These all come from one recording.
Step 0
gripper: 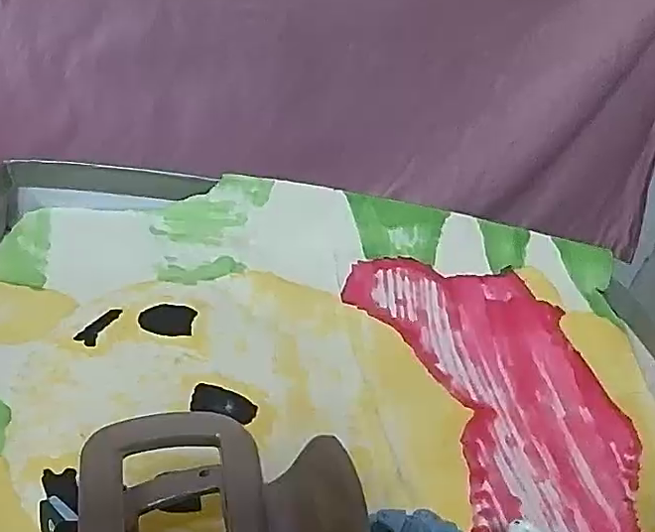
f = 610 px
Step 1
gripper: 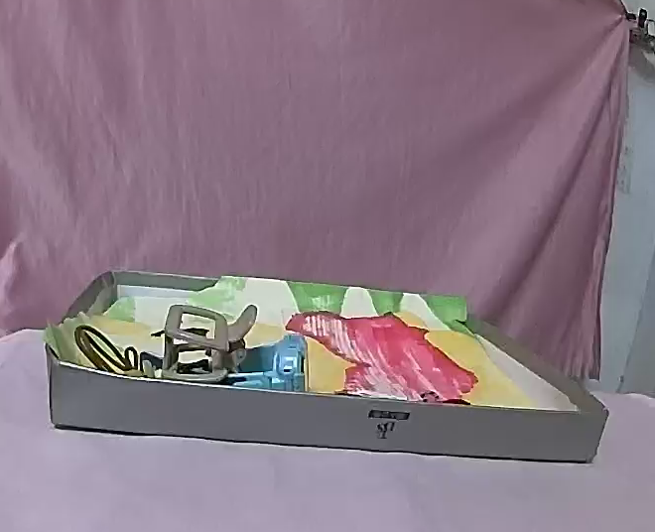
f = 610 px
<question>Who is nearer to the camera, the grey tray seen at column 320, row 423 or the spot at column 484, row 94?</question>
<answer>grey tray seen at column 320, row 423</answer>
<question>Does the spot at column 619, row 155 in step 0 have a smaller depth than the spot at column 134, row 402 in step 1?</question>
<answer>No</answer>
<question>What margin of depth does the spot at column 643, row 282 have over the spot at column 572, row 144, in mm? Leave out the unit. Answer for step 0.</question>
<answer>341</answer>
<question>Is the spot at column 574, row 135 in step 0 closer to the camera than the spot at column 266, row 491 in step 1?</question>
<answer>No</answer>
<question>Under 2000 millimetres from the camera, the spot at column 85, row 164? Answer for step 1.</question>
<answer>Yes</answer>
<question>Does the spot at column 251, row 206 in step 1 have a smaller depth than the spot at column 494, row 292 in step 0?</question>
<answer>No</answer>
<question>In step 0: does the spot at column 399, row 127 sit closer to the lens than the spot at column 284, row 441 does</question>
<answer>No</answer>
